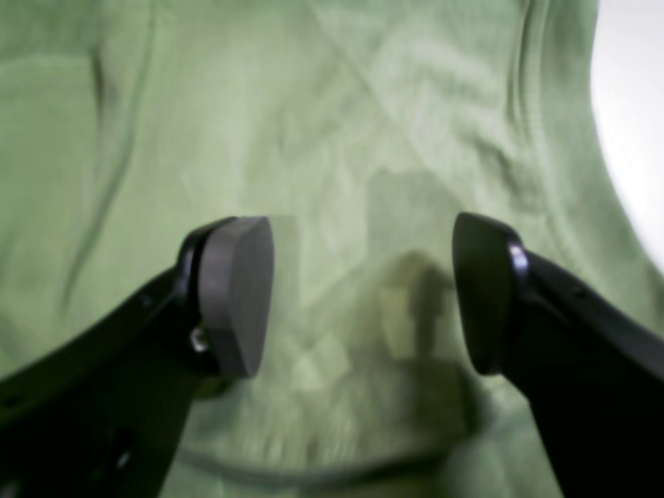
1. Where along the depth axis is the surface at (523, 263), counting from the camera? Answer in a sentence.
The surface at (523, 263) appears at a camera distance of 7.6 centimeters.
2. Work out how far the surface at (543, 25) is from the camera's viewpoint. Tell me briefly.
The camera depth at the surface at (543, 25) is 14.5 centimeters.
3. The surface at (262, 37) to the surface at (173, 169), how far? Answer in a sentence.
The surface at (262, 37) and the surface at (173, 169) are 6.3 centimeters apart.
